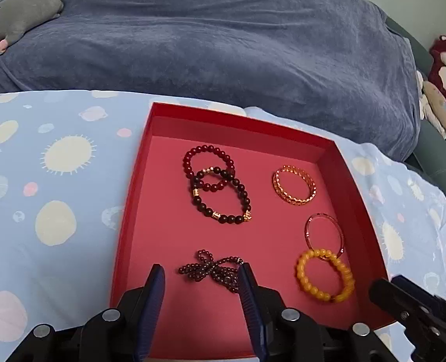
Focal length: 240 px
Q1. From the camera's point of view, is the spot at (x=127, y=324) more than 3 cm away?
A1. yes

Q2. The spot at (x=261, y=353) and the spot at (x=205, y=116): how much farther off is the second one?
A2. 20.6 cm

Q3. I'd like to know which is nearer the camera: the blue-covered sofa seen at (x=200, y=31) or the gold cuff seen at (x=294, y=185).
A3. the gold cuff

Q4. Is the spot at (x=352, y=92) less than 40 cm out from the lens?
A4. no

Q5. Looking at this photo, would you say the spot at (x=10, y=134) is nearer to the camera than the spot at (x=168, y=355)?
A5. no

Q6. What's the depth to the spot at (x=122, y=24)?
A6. 71.7 cm

